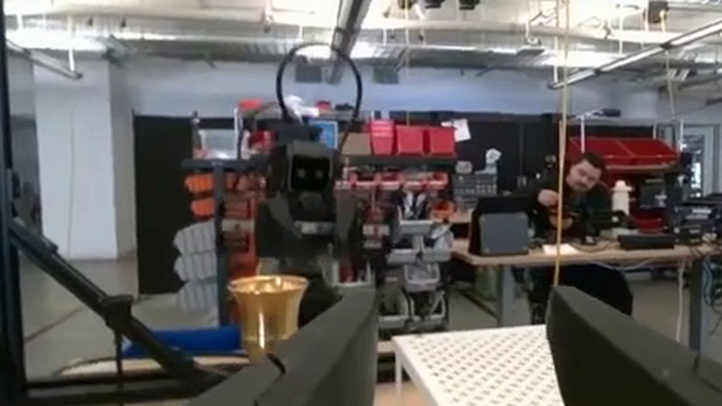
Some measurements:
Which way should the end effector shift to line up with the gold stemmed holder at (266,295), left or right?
left
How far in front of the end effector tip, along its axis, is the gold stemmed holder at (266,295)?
9.2 centimetres.
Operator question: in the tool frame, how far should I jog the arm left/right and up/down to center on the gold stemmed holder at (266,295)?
Left: 6.8 centimetres / down: 4.8 centimetres.
